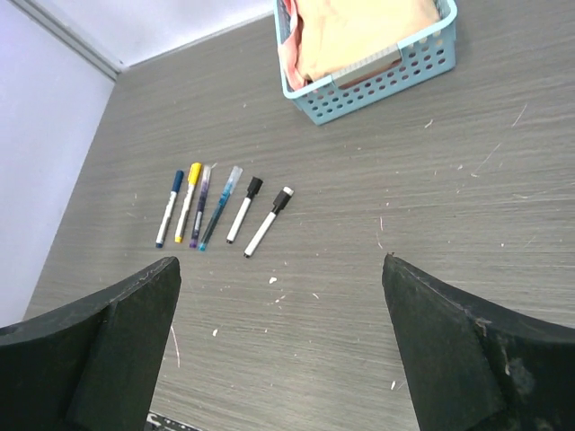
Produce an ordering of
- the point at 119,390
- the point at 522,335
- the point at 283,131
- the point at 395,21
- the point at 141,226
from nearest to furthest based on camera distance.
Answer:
the point at 522,335
the point at 119,390
the point at 395,21
the point at 283,131
the point at 141,226

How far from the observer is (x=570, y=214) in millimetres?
320

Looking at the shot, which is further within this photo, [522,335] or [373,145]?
[373,145]

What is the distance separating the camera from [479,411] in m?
0.075

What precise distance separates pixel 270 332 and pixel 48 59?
83.6cm

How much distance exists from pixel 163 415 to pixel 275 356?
184 mm

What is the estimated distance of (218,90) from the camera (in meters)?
0.664

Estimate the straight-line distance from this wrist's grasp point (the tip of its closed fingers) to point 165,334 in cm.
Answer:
5.2

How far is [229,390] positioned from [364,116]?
392 mm

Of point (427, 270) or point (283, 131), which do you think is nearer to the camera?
point (427, 270)

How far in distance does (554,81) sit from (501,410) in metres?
0.429

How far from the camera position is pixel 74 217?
0.760m

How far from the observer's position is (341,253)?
1.375ft

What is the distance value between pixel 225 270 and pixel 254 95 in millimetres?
307

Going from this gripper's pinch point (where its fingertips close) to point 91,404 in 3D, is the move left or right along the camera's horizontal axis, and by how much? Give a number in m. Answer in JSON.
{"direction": "left", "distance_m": 0.043}

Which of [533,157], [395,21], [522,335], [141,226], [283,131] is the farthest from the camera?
[141,226]

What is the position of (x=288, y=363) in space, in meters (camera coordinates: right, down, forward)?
(0.007, 0.164, 0.402)

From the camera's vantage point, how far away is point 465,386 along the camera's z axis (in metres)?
0.080

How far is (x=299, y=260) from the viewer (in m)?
0.444

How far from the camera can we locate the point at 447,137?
1.332 ft

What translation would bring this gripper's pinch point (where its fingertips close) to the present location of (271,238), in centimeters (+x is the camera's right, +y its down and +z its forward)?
(-1.3, 0.8, 32.9)

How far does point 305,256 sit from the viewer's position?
44.2 cm

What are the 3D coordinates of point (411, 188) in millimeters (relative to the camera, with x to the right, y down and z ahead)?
(148, -36, 406)

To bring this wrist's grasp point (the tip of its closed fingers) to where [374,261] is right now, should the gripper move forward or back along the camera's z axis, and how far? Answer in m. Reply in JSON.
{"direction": "forward", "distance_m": 0.247}

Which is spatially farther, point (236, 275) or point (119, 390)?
point (236, 275)

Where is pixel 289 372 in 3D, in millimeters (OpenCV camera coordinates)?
(8, 173, 397)

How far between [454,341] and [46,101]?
3.231ft
